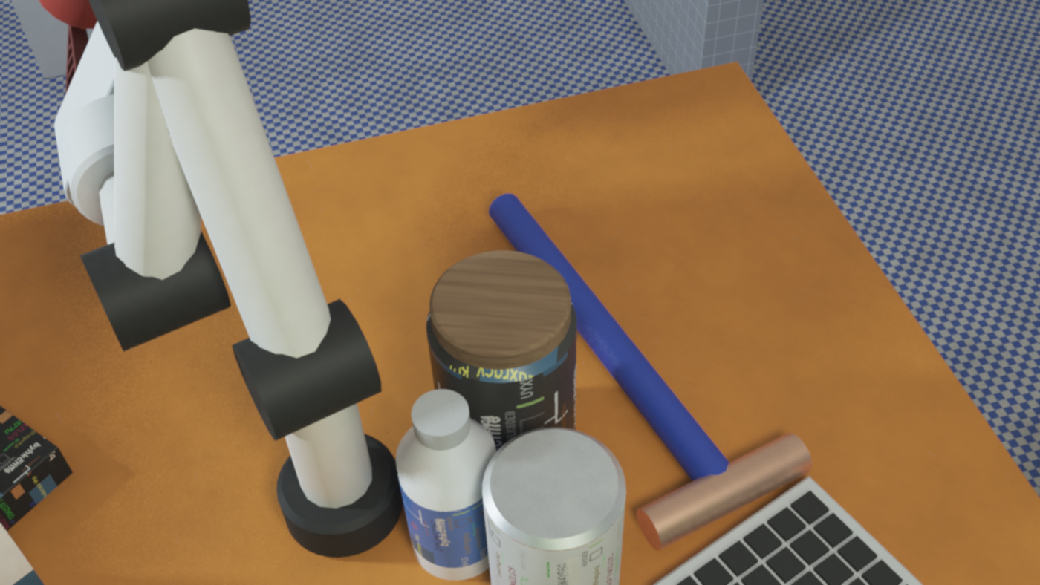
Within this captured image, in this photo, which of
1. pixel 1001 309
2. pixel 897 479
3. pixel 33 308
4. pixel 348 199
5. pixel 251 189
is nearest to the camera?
pixel 251 189

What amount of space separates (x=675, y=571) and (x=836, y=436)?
0.15 metres

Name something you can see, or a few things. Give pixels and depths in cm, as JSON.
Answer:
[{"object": "bottle", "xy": [446, 485], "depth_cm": 60.3}, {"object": "can", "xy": [554, 510], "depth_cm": 57.6}]

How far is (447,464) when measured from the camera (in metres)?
0.60

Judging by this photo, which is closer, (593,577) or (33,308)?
(593,577)

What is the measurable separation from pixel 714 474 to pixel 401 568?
195 millimetres

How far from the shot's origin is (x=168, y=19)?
0.50 meters

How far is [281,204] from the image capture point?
557 millimetres

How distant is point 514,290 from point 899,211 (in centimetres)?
145.1

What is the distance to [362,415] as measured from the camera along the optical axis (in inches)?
29.70

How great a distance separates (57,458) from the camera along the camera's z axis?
2.337 ft

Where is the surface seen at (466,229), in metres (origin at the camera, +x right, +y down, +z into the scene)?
(-0.040, -0.048, 0.867)

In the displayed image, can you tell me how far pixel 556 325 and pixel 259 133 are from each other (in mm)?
186

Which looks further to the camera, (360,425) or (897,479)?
(897,479)

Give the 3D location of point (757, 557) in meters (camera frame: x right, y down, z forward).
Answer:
(0.137, 0.153, 0.661)

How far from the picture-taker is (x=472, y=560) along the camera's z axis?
2.163ft

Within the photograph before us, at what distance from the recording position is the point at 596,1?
2.36 m

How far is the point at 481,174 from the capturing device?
2.980 feet
